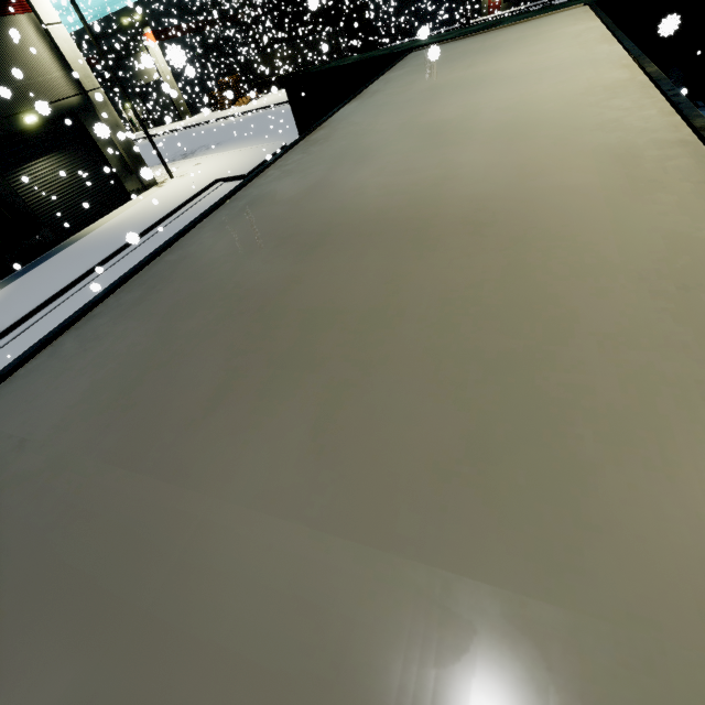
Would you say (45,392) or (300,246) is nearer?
(45,392)

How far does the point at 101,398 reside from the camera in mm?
1230

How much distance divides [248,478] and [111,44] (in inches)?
2471

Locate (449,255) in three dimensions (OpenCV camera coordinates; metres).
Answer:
(0.37, -0.37, 1.34)

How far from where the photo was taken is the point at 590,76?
2.54 m

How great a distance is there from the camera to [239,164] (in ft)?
65.4

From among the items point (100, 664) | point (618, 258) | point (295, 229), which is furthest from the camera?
point (295, 229)

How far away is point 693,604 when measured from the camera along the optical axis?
0.52m

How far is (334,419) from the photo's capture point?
0.92 metres

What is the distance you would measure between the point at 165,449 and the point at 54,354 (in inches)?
38.9

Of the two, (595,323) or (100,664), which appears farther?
(595,323)

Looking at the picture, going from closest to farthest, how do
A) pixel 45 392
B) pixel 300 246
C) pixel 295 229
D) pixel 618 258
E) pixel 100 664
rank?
pixel 100 664, pixel 618 258, pixel 45 392, pixel 300 246, pixel 295 229

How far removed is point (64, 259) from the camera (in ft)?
50.0

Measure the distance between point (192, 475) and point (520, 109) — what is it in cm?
291

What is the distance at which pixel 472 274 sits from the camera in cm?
122

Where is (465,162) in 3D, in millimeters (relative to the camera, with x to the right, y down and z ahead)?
(628, -1057, 1960)

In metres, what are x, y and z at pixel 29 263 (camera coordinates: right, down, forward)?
(-14.73, -4.04, 16.06)

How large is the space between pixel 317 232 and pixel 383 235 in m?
0.37

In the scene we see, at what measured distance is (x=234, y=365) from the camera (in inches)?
46.6

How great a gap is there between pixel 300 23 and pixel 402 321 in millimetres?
59653

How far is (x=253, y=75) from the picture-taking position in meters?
45.7

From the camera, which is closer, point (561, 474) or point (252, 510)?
point (561, 474)

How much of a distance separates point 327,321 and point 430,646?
91 centimetres
